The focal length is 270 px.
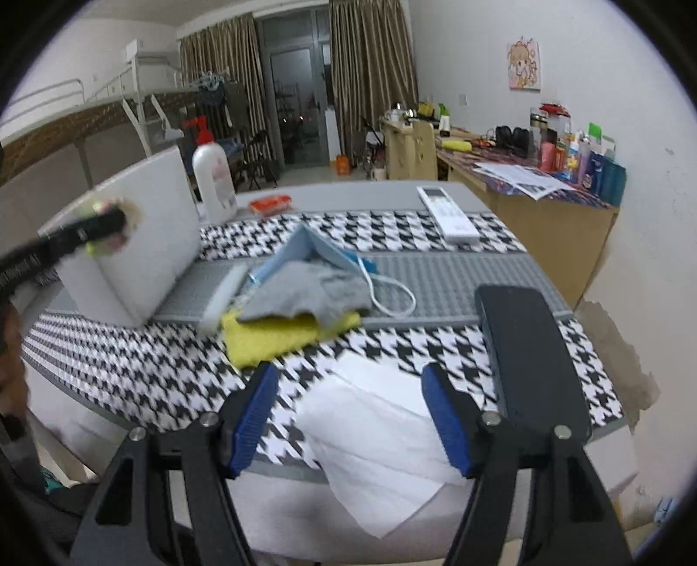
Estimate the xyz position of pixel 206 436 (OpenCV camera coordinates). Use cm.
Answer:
(-4.0, 3.9, 6.0)

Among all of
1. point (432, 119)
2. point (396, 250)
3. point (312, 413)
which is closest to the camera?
point (312, 413)

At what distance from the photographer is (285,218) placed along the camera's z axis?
41.3 cm

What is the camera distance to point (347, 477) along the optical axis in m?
0.131

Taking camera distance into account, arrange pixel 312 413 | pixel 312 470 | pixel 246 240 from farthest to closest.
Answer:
pixel 246 240
pixel 312 413
pixel 312 470

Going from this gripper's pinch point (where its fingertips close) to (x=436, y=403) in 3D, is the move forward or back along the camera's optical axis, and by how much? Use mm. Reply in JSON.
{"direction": "back", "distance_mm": 42}

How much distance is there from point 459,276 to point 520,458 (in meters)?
0.234

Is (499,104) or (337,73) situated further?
(337,73)

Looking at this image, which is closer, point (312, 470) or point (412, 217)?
point (312, 470)

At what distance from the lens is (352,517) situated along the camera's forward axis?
0.112 m

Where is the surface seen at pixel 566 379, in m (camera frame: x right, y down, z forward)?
(0.166, 0.063, 0.146)

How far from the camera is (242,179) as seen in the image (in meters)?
3.285

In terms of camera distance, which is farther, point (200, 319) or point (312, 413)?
point (200, 319)

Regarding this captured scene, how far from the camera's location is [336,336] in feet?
0.714

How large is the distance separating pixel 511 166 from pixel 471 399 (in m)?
0.907

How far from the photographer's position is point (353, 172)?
3.250m

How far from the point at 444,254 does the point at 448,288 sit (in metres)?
0.063

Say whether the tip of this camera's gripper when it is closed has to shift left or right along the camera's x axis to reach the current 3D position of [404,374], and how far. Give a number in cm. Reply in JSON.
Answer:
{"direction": "right", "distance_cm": 3.9}

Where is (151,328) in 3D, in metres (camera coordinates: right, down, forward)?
(-0.220, 0.035, 0.237)

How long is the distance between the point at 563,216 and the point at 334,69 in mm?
3551

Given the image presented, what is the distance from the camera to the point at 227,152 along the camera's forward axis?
2.870 m

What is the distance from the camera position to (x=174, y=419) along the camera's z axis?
15.9 centimetres

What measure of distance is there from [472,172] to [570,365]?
609mm

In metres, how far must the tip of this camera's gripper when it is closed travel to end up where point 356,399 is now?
0.054

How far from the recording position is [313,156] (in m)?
3.650

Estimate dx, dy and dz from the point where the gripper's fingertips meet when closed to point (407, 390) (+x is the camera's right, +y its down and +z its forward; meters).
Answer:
(0.039, 0.028, 0.045)

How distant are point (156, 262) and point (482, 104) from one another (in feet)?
6.578
